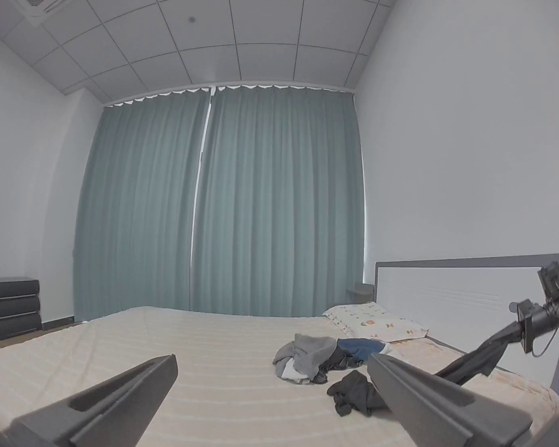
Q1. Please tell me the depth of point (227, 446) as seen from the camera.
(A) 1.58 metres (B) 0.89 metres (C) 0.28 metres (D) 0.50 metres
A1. (C)

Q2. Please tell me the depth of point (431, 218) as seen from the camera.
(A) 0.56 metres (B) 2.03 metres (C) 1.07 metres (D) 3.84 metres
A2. (C)

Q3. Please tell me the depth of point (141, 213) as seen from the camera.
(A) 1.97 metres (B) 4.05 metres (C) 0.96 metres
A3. (A)

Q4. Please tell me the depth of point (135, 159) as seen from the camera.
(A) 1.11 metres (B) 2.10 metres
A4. (B)

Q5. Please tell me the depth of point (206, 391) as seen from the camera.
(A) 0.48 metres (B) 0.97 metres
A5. (A)

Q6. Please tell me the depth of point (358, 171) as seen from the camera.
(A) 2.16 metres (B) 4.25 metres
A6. (A)

